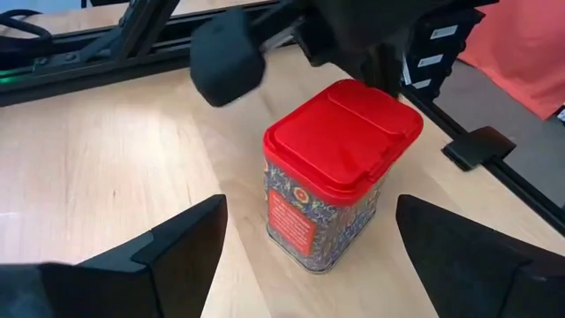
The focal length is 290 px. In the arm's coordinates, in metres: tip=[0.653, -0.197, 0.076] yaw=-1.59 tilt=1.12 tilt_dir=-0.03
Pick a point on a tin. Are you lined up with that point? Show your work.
Tin: pixel (311, 210)
Going straight down, the gripper lands at: (311, 211)
Error right in the picture ≈ 0.001 m
Error up in the picture ≈ 0.003 m
Picture right, in the arm's axes = (cos(yaw), sin(yaw)) = (cos(-1.59), sin(-1.59)) = (-0.019, -1.000)
Picture up, in the arm's axes = (-sin(yaw), cos(yaw)) = (1.000, -0.019)
Move = error right × picture right + error up × picture up = 0.001 × (-0.019, -1.000) + 0.003 × (1.000, -0.019) = (0.003, -0.001) m
New position = tip + move = (0.653, -0.197) + (0.003, -0.001) = (0.656, -0.198) m
Length of the move = √(0.003² + (-0.001)²) = 0.003 m
Lined up (within 0.02 m)? 0.003 < 0.02, so yes
